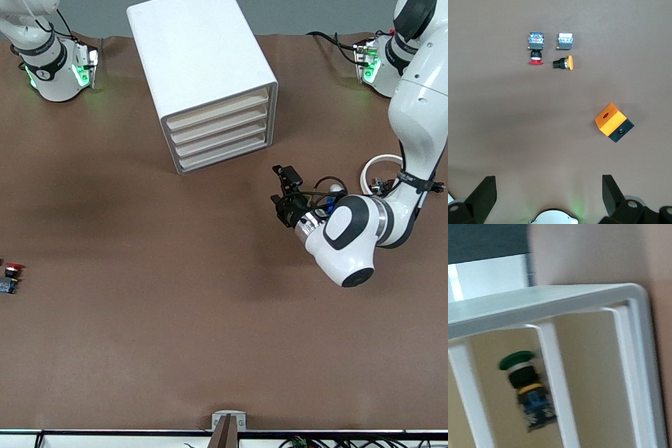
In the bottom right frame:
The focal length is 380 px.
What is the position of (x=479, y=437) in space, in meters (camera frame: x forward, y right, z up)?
(0.293, -0.060, -0.077)

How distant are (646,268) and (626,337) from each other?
6.1cm

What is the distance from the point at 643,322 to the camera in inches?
12.34

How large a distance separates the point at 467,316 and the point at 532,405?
12.5 cm

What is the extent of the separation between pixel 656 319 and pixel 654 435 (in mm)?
108

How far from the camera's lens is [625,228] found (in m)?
0.333

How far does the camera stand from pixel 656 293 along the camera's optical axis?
0.304 meters

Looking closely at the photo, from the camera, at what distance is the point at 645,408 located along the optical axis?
33.3 centimetres

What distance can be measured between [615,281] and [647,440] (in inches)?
6.33

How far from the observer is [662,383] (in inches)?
12.95

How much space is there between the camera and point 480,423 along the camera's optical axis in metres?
0.291

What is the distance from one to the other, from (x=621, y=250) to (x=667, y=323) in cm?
9.3

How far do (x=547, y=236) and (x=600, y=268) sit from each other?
20.5 cm

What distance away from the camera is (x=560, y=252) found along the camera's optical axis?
54.7 cm

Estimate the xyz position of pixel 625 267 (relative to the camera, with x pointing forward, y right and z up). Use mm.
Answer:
(350, 62, 64)

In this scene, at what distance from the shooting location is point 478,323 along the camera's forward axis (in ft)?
0.916

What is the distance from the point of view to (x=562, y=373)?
0.307 metres

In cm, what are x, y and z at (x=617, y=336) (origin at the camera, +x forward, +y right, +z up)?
(33.3, 5.2, -0.1)
